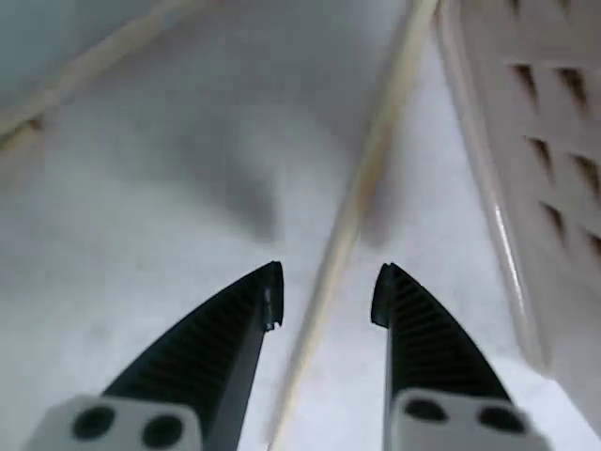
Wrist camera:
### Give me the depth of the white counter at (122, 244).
Roughly 13.5 cm

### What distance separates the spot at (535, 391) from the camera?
Roughly 16.0 cm

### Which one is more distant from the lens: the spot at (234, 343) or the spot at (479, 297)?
The spot at (479, 297)

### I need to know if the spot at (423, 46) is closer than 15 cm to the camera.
Yes

